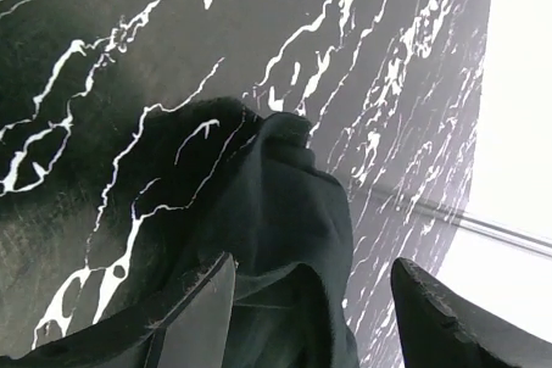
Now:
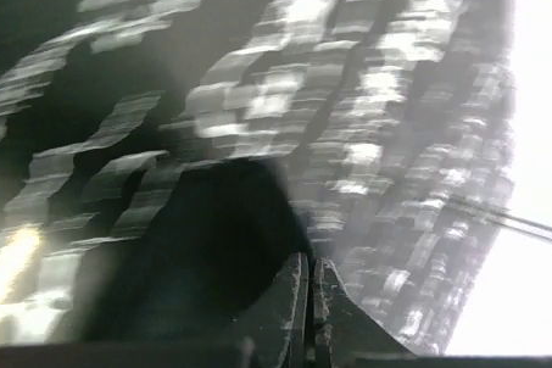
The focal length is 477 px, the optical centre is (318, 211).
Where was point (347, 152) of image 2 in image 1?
[365, 138]
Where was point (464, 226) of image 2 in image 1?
[436, 221]
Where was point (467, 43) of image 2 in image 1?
[457, 44]
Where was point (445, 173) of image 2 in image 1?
[429, 168]
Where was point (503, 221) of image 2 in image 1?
[462, 220]
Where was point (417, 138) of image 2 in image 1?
[414, 131]
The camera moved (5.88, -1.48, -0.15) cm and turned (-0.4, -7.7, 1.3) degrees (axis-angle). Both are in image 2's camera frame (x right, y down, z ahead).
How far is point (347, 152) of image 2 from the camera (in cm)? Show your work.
Same point in image 1: (365, 138)
Lens distortion: small
Corrected for the turn = (365, 138) rotated by (0.4, 7.7, -1.3) degrees = (429, 131)
Shift in x = 429 - 347 = 82 px
Pixels from centre = 429 - 318 = 111 px
Depth = (focal length * move right - pixels from centre * move ahead) / shift = (477 * 5.88 - 111 * (-0.15)) / 82 = (2804.76 - (-16.65)) / 82 = 2821.41 / 82 = 34.4 cm
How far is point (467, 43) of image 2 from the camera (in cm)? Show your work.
Same point in image 1: (457, 44)
Lens distortion: small
Corrected for the turn = (457, 44) rotated by (0.4, 7.7, -1.3) degrees = (526, 28)
Shift in x = 526 - 467 = 59 px
Pixels from centre = 526 - 318 = 208 px
Depth = (focal length * move right - pixels from centre * move ahead) / shift = (477 * 5.88 - 208 * (-0.15)) / 59 = (2804.76 - (-31.2)) / 59 = 2835.96 / 59 = 48.1 cm
